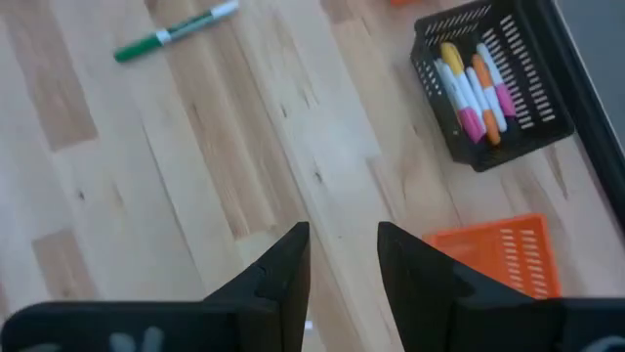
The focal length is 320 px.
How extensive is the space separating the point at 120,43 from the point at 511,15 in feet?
1.303

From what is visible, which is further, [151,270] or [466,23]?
[466,23]

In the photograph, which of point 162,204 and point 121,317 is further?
point 162,204

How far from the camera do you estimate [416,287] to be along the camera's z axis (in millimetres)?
74

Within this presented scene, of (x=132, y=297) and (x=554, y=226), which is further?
(x=554, y=226)

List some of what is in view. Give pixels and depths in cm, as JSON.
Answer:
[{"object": "empty orange basket", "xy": [503, 255], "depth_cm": 33.2}, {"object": "black basket", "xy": [459, 147], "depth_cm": 31.0}]

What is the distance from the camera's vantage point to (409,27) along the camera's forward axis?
35.2 cm

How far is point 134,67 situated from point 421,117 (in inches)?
11.98

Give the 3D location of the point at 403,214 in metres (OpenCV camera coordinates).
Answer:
(0.095, 0.039, 0.333)

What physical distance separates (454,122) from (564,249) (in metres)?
0.198

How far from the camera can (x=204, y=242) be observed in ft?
1.019

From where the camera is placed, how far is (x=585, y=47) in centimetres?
37.0

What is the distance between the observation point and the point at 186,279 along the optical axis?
0.306m

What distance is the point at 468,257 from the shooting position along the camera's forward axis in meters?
0.332

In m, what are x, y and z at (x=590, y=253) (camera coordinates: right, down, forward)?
(0.307, 0.084, 0.348)

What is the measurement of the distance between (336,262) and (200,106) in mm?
211

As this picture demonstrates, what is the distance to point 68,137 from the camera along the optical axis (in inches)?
12.10

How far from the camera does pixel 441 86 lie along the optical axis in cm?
30.0
